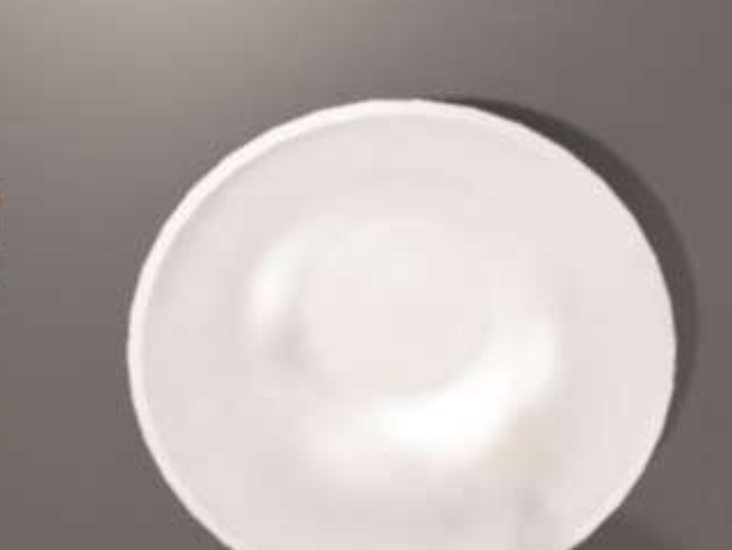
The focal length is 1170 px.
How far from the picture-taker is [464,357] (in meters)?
0.334

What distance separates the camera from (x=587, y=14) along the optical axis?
0.306 metres

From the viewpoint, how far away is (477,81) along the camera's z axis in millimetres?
312

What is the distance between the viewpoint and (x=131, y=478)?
0.354 meters

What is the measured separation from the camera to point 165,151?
0.321 meters

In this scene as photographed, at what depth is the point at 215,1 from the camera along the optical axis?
307 mm

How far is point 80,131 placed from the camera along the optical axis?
0.320 meters

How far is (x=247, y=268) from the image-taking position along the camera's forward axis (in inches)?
12.55

